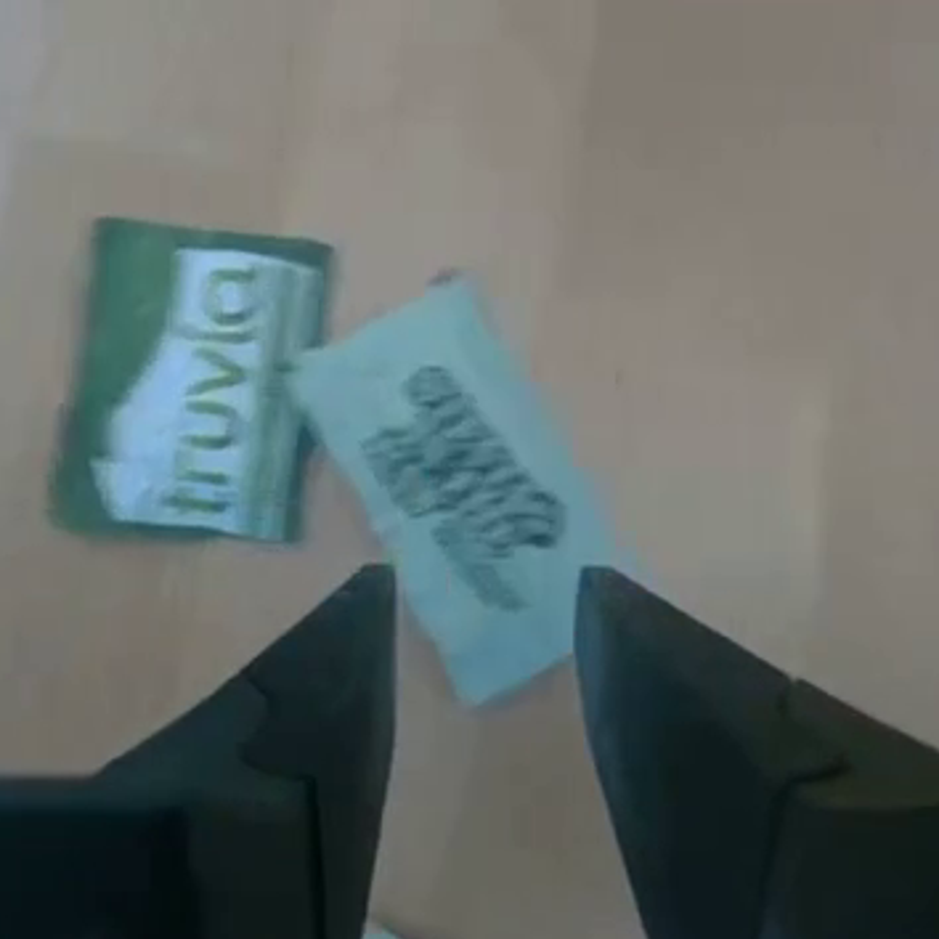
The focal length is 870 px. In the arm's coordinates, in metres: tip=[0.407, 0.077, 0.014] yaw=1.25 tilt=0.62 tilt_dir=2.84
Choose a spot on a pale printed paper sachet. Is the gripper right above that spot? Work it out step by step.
Pale printed paper sachet: at (462, 486)
Going straight down, the gripper lands at: (468, 636)
Gap right in the image ≈ 0.000 m
Gap up in the image ≈ 0.023 m
Image right, in the arm's axes = (cos(yaw), sin(yaw)) = (cos(1.25), sin(1.25)) = (0.315, 0.949)
Image up, in the arm's axes = (-sin(yaw), cos(yaw)) = (-0.949, 0.315)
Move = gap right × image right + gap up × image up = 0.000 × (0.315, 0.949) + 0.023 × (-0.949, 0.315) = (-0.022, 0.007) m
New position = tip + move = (0.407, 0.077) + (-0.022, 0.007) = (0.385, 0.084) m
Distance to move = √((-0.022)² + 0.007²) = 0.023 m
Lined up (within 0.02 m)? 0.023 ≥ 0.02, so no
